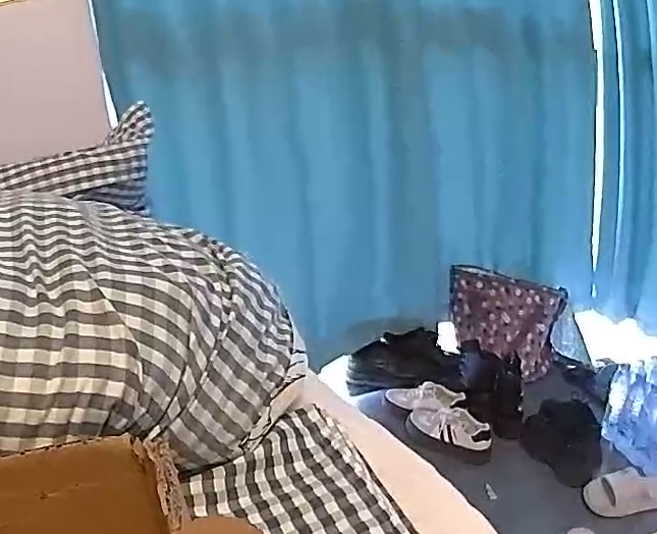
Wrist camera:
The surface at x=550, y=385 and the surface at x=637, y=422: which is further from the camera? The surface at x=550, y=385
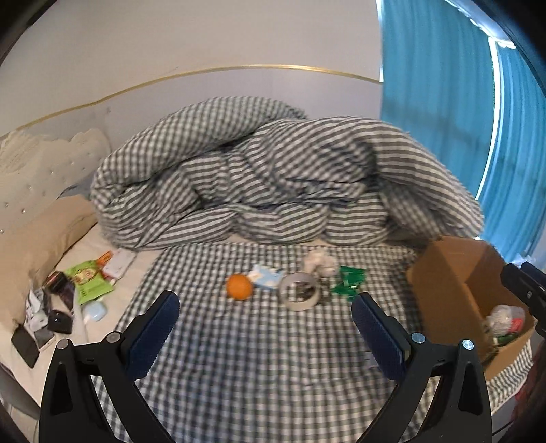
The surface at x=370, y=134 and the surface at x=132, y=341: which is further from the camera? The surface at x=370, y=134
